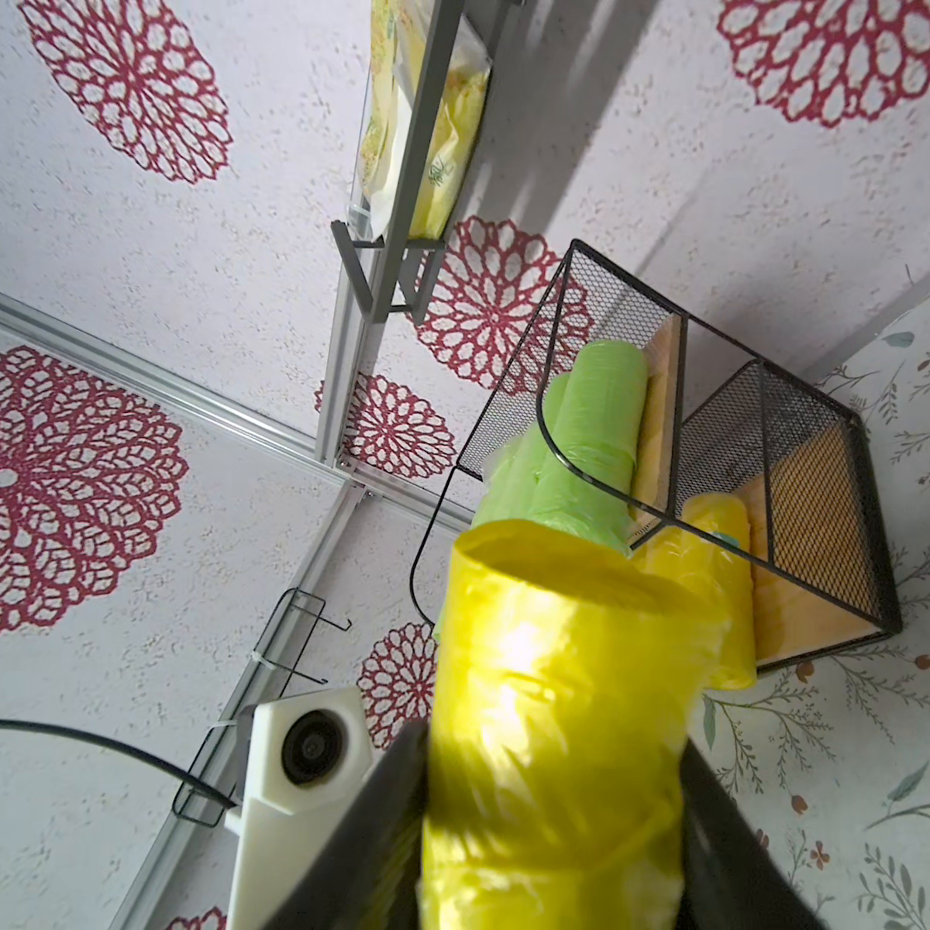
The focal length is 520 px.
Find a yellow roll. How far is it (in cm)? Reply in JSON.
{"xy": [578, 653], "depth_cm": 6.8}
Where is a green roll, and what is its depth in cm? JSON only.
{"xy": [594, 431], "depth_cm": 30.9}
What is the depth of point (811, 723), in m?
0.333
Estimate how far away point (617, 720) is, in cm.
6.9
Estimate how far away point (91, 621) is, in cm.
62.4
